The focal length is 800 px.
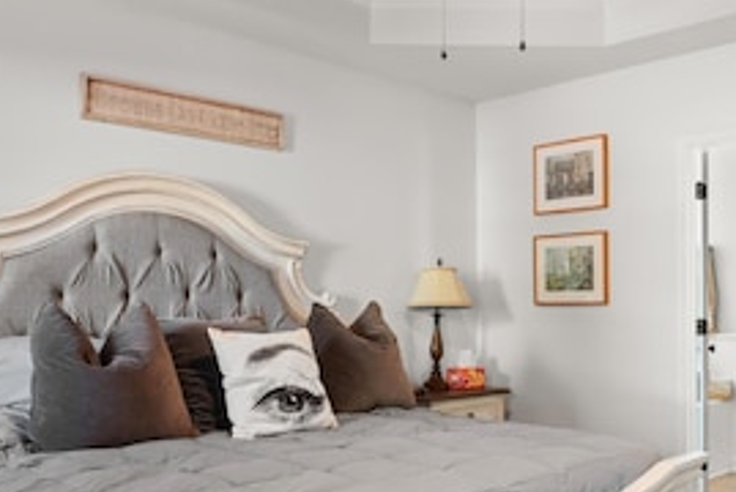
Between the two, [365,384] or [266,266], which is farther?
[266,266]

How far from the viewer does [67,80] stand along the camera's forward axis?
3.57 meters

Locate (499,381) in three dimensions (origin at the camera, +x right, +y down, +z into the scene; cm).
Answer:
(84, 85, 489)

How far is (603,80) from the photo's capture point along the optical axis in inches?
174

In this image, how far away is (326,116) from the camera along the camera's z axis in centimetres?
441

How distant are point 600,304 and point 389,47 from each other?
1771 mm

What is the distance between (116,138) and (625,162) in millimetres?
2524

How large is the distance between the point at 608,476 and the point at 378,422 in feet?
3.44

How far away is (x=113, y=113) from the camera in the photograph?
3663 millimetres

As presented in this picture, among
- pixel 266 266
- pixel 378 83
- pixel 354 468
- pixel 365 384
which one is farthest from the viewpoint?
pixel 378 83

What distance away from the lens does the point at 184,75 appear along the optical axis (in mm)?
3901

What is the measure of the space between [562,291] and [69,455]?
9.68 feet

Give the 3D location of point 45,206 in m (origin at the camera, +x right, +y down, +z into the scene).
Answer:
(-1.21, -0.13, 3.33)

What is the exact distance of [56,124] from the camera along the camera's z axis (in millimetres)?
3529

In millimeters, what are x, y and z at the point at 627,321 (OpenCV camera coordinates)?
(1432, 413, 4208)

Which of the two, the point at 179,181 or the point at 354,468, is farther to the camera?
the point at 179,181

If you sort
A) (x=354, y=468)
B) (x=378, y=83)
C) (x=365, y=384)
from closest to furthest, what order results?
(x=354, y=468) → (x=365, y=384) → (x=378, y=83)

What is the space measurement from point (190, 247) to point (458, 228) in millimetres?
1864

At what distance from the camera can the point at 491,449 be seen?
7.98 ft

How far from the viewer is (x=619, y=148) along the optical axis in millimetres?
4297

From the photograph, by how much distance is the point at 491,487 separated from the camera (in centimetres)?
197

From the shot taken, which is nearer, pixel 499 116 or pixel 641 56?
pixel 641 56

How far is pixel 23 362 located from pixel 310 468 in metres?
1.19
